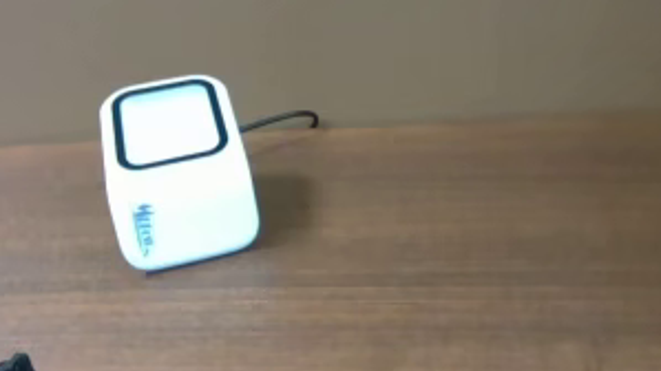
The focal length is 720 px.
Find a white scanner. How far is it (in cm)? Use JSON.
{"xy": [180, 188], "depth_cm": 44.8}
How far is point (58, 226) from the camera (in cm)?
52.5
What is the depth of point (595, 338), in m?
0.371
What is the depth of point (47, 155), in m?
0.643
